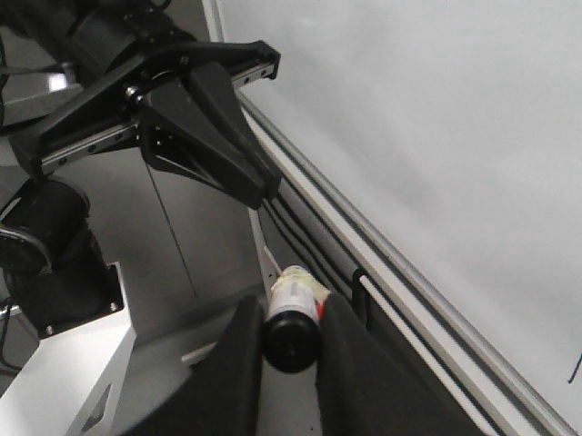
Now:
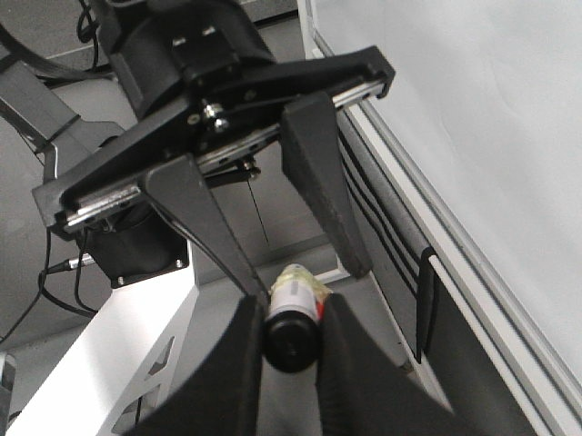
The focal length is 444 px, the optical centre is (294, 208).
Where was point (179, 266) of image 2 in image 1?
[113, 309]
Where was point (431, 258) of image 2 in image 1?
[362, 278]
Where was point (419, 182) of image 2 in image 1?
[346, 205]
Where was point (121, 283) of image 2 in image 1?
[50, 333]
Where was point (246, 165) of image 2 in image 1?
moved
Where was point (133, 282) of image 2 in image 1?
[63, 331]
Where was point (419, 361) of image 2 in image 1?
hidden
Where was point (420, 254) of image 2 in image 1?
[351, 277]
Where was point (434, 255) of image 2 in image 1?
[364, 275]
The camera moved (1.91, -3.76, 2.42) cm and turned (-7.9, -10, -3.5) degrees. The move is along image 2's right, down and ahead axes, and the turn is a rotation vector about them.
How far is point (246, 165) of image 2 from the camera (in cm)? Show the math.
In image 1: it moved, so can't triangulate
Depth by eye ≈ 22.3 cm
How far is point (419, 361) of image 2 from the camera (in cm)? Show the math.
In image 1: hidden, so can't triangulate
Depth by eye ≈ 74.9 cm
